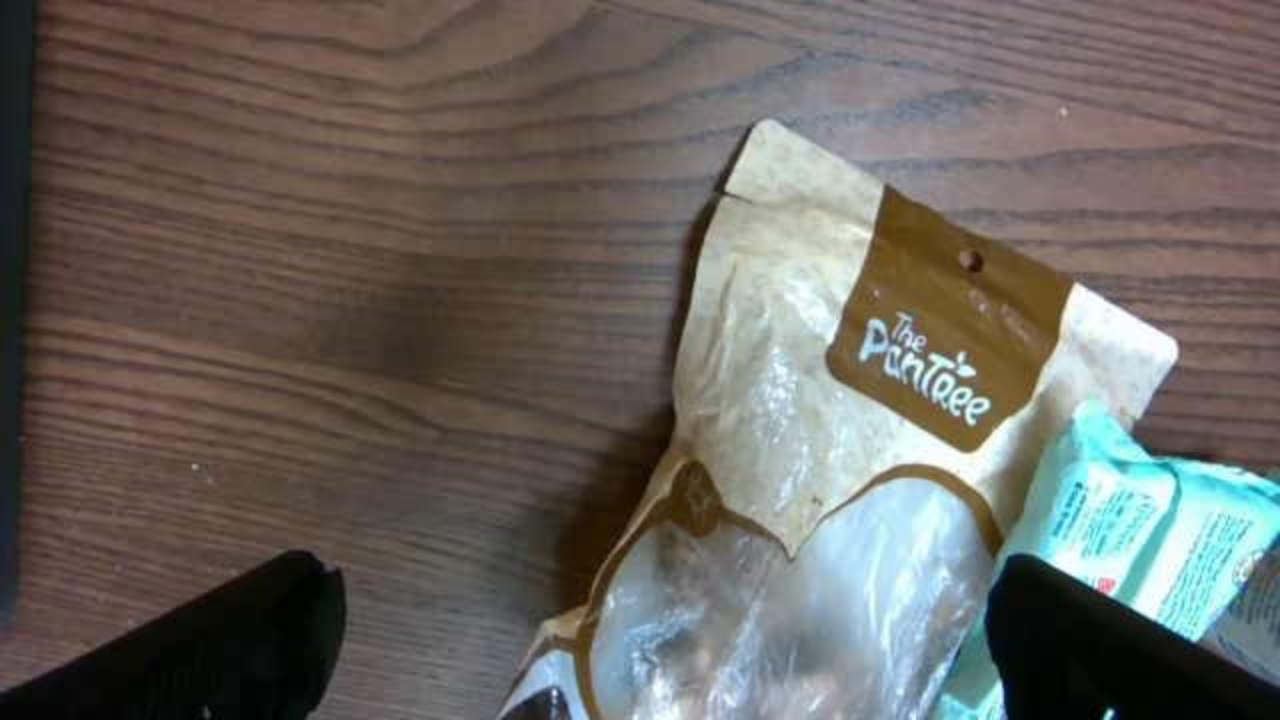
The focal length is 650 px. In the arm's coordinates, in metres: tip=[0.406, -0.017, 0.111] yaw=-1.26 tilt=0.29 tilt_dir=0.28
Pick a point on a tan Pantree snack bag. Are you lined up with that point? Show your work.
Tan Pantree snack bag: pixel (895, 353)
Going straight down, the gripper lands at: (636, 406)
Error right in the image ≈ 0.072 m
Error up in the image ≈ 0.022 m
Image right, in the arm's axes = (cos(yaw), sin(yaw)) = (cos(-1.26), sin(-1.26)) = (0.306, -0.952)
Image up, in the arm's axes = (-sin(yaw), cos(yaw)) = (0.952, 0.306)
Move = error right × image right + error up × image up = 0.072 × (0.306, -0.952) + 0.022 × (0.952, 0.306) = (0.043, -0.062) m
Goal = tip + move = (0.406, -0.017) + (0.043, -0.062) = (0.449, -0.079) m
Length of the move = √(0.043² + (-0.062)²) = 0.075 m
Lined up (within 0.02 m)? 0.075 ≥ 0.02, so no
